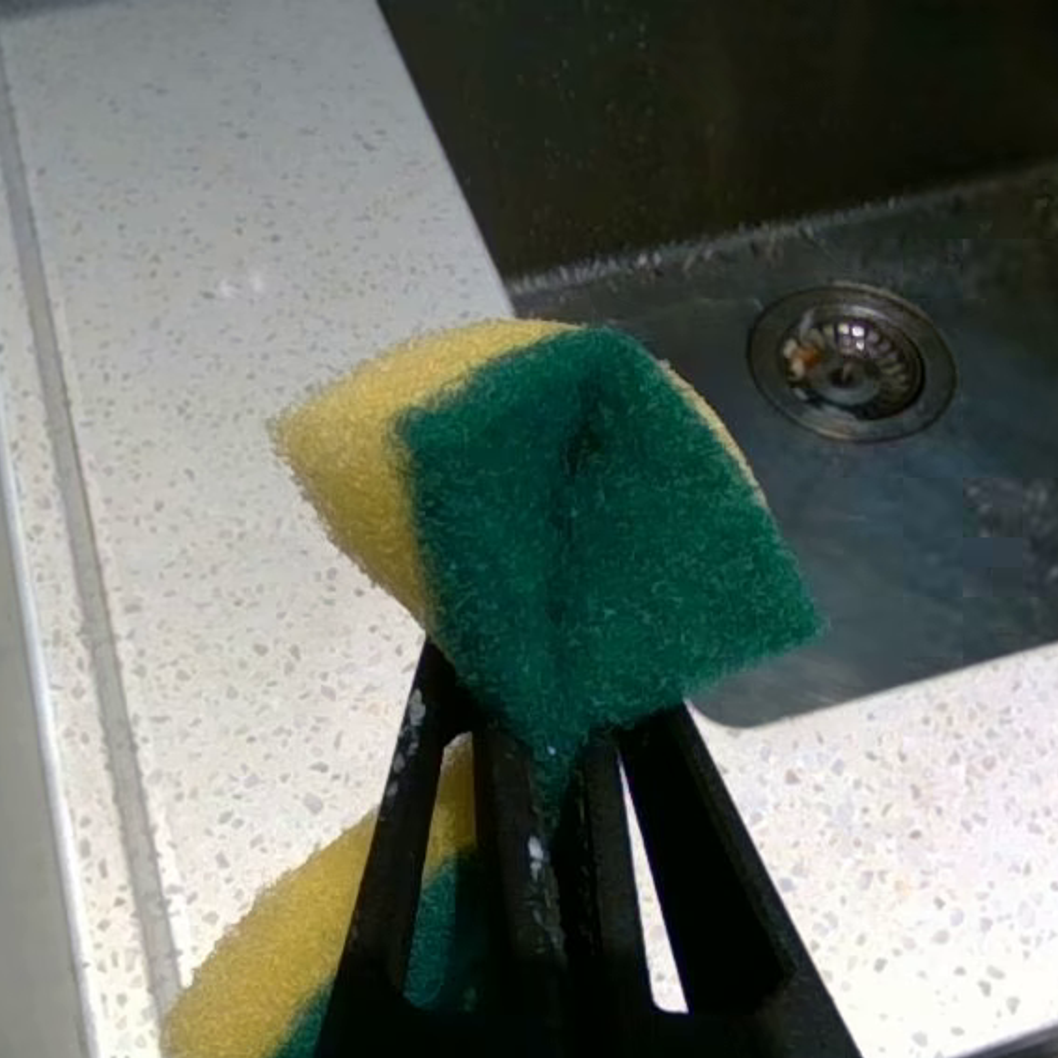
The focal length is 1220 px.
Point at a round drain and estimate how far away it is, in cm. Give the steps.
Pixel: (851, 361)
Endpoints: (751, 361), (952, 361)
Size in pixels = 952 - 751 = 201 px
Real size ≈ 11.4 cm
Depth = focal length × real size / size in pixels = 1220 × 11.4 / 201 = 69.2 cm
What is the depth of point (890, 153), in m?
0.708
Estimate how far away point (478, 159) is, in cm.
64.4
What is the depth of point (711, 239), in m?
0.727
